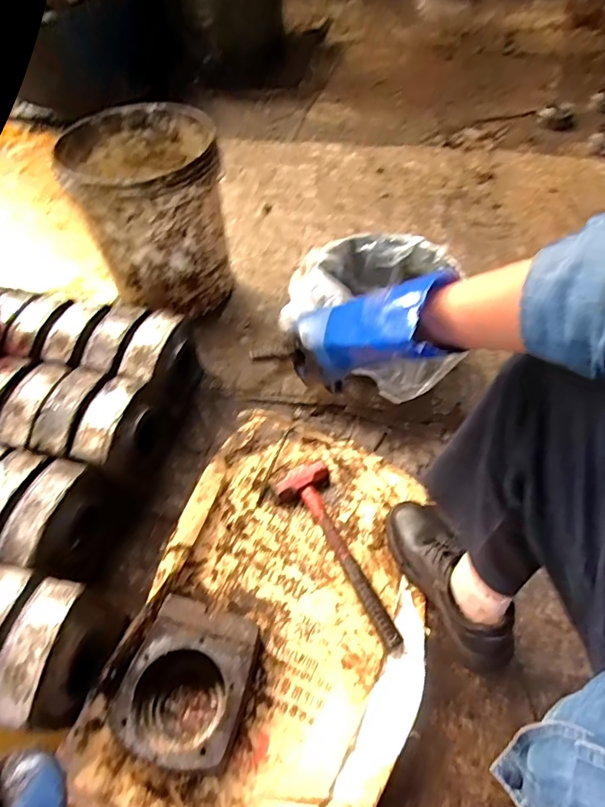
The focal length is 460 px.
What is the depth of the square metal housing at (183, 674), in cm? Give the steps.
Opposite edges: (203, 604), (148, 762)
Physical size ≈ 23.2 cm
Apparent size = sqrt((203 - 148)^2 + (762 - 604)^2) = 167 px
Depth = focal length * physical size / apparent size = 460 * 23.2 / 167 = 63.9 cm
